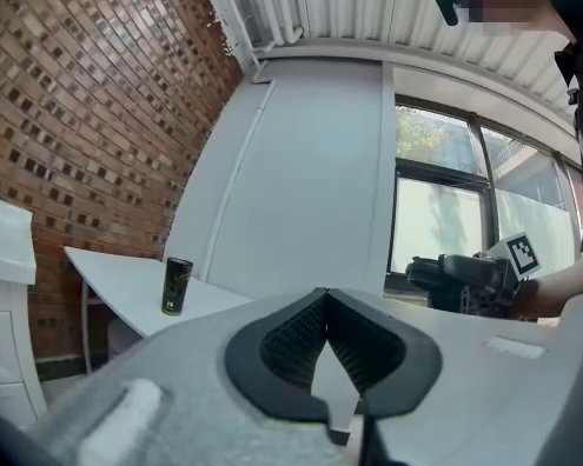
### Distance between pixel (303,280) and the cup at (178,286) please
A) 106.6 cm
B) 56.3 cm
B

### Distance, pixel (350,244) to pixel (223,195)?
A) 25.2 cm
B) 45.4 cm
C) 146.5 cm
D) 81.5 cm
D

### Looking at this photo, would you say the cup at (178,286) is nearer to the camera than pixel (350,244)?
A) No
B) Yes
B

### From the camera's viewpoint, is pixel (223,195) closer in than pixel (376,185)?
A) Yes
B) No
B

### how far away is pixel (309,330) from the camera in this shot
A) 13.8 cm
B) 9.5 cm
B

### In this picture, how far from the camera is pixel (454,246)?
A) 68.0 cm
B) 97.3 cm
B

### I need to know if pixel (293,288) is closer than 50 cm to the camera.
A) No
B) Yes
A

